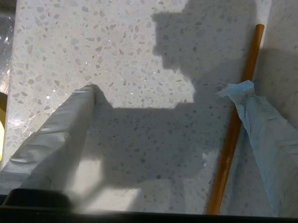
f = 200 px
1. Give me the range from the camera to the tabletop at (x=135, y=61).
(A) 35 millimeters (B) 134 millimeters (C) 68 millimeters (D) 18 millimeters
(B)
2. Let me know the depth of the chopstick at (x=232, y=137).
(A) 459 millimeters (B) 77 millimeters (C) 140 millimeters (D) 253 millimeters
(C)
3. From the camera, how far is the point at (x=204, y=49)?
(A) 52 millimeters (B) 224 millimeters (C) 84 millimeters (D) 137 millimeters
(D)
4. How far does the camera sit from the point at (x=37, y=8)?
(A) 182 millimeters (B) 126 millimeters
(B)
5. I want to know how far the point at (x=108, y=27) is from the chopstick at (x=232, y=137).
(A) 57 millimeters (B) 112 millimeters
(B)
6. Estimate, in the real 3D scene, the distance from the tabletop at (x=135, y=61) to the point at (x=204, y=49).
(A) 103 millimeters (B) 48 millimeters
(B)
